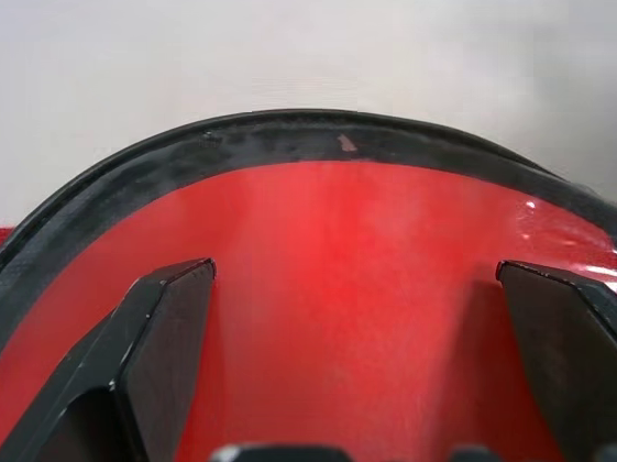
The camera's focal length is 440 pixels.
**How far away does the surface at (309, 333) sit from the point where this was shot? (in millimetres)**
Approx. 101mm.

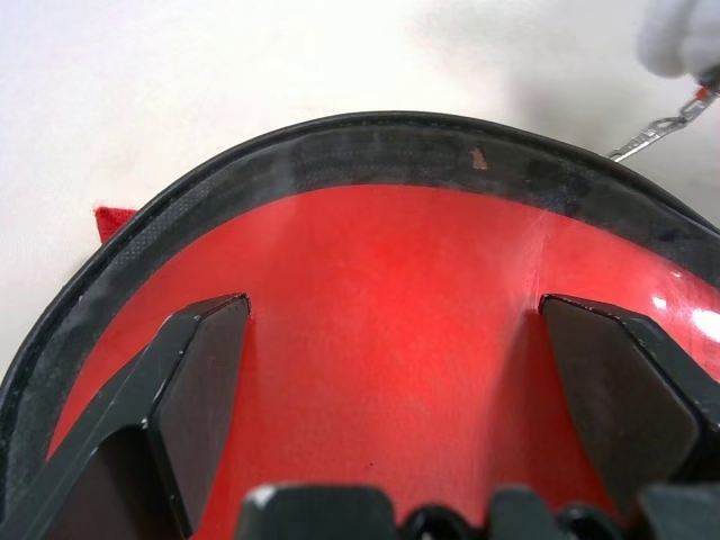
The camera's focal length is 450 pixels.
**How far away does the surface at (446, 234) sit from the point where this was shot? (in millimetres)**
Approx. 114mm.

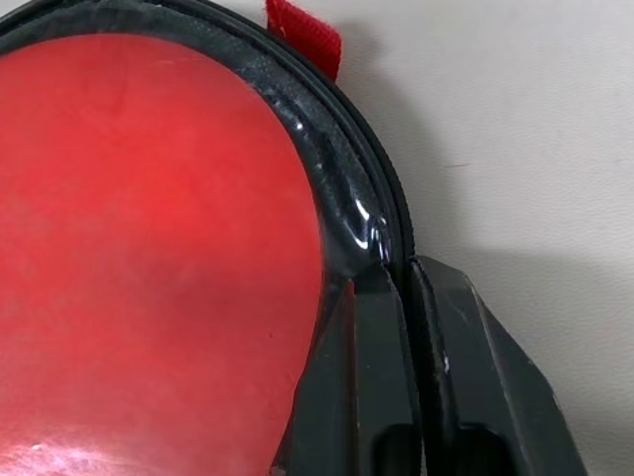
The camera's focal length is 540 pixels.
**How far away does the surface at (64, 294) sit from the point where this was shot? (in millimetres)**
Approx. 121mm.

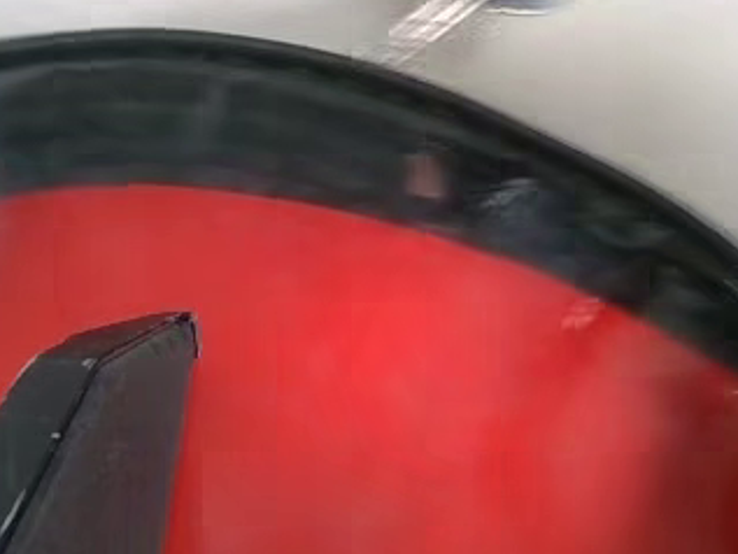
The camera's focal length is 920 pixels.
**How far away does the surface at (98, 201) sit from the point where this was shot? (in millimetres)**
Approx. 125mm.

